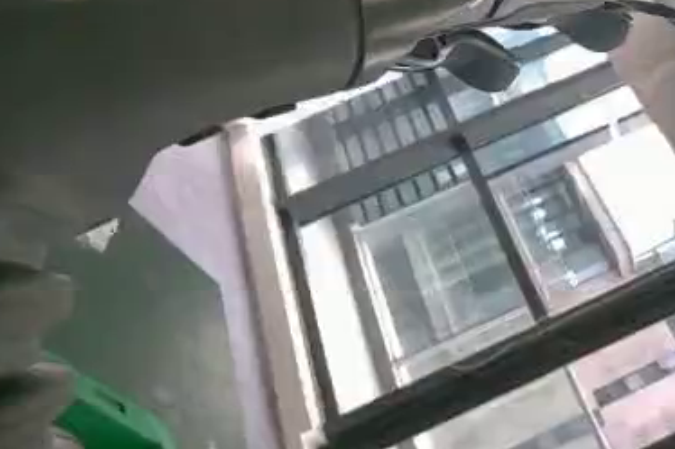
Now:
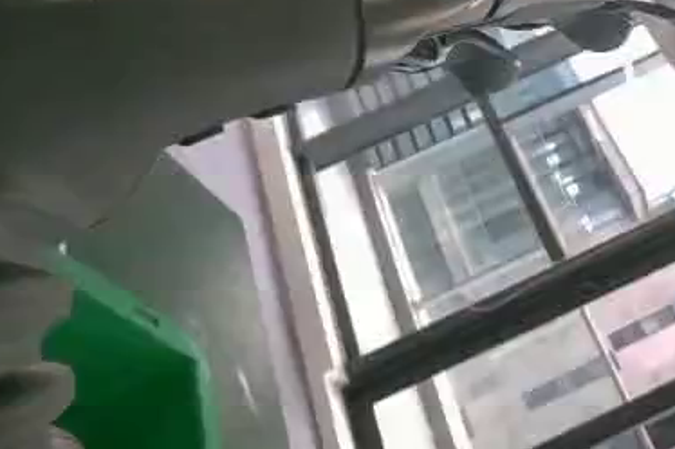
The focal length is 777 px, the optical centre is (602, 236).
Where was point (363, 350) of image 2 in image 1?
[342, 410]
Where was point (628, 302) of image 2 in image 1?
[613, 359]
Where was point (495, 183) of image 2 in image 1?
[480, 236]
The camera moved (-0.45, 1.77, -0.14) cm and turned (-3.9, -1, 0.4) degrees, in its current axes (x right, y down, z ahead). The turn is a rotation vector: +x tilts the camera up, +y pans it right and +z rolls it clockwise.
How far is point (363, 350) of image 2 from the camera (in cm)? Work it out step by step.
Same point in image 1: (342, 410)
Lens distortion: small
Without the rotation = (342, 410) rotated by (3.9, 1, -0.4) degrees = (361, 356)
Parallax in y = 356 - 350 = 6 px, too small to triangulate
Depth by eye ≈ 306.1 cm
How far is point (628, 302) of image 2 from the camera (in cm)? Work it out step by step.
Same point in image 1: (613, 359)
Lens distortion: small
Without the rotation = (613, 359) rotated by (3.9, 1, -0.4) degrees = (627, 305)
Parallax in y = 305 - 302 = 3 px, too small to triangulate
Depth by eye ≈ 296.5 cm
